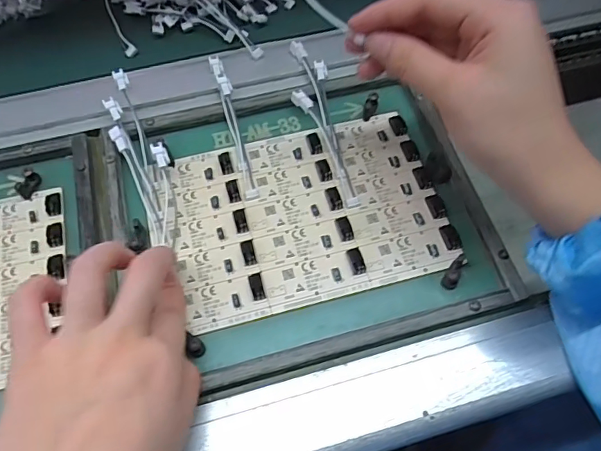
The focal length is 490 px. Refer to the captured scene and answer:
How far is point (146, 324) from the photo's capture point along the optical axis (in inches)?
9.19

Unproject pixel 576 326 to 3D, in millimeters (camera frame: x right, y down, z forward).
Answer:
(156, 57, 277)

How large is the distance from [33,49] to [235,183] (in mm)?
218

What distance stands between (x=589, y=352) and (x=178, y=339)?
0.220 m

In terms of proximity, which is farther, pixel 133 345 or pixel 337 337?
pixel 337 337

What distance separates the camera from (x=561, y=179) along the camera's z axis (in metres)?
0.238

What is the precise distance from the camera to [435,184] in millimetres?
340

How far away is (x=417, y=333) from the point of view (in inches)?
11.24

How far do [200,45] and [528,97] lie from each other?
0.266 meters

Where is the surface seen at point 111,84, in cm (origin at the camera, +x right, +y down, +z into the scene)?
(-13.8, -10.3, 35.7)

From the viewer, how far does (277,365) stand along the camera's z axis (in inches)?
10.94

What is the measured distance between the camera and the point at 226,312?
11.82 inches

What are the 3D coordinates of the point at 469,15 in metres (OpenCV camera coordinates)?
(0.080, -0.100, 0.232)

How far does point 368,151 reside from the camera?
35.4cm

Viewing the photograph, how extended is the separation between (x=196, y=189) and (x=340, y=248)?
109 millimetres

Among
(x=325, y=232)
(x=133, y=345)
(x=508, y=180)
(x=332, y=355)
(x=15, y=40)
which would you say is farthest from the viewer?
(x=15, y=40)

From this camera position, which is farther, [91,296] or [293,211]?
[293,211]

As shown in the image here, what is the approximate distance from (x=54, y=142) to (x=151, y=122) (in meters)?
0.068

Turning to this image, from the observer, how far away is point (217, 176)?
0.343 metres

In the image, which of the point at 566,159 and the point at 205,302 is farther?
the point at 205,302

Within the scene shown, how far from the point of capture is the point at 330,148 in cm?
34.7

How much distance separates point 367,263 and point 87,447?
18.7 cm

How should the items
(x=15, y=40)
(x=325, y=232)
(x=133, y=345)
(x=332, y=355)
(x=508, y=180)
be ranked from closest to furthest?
(x=133, y=345)
(x=508, y=180)
(x=332, y=355)
(x=325, y=232)
(x=15, y=40)
